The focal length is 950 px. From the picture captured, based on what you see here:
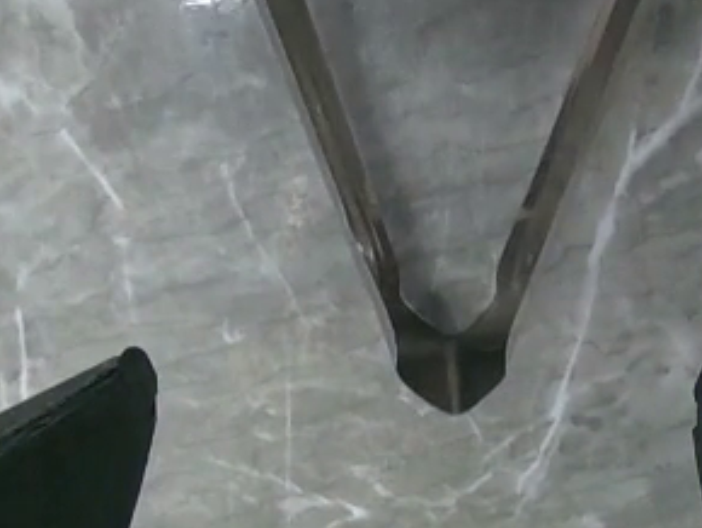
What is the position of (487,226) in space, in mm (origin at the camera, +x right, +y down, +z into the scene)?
(29, -8, 198)

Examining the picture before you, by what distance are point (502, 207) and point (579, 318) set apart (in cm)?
3.6

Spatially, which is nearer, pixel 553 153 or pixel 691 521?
pixel 553 153

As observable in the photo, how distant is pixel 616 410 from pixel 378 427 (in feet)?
0.194

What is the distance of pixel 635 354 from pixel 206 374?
0.336 ft

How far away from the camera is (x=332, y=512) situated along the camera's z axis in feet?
0.865

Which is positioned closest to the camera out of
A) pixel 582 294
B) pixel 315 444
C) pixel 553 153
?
pixel 553 153

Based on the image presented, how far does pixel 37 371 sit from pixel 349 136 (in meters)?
0.105

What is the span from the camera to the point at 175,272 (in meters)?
0.215

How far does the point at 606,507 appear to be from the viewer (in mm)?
250

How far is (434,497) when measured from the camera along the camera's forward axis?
255 mm

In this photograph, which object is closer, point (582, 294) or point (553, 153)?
point (553, 153)

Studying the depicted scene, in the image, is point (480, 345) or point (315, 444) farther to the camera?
point (315, 444)

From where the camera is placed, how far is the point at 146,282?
21.8 centimetres

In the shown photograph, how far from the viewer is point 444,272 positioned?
206mm

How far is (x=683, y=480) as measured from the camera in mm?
240

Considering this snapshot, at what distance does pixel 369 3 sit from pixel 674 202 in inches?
2.89

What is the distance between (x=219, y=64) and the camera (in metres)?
0.182

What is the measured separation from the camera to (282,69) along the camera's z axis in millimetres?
181

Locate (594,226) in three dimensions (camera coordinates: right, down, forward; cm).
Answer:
(5.1, -0.8, 19.4)

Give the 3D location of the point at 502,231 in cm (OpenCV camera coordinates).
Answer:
(3.2, -0.7, 19.8)

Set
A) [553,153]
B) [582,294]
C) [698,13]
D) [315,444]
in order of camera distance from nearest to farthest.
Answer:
[698,13]
[553,153]
[582,294]
[315,444]

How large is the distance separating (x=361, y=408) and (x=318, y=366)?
0.055ft
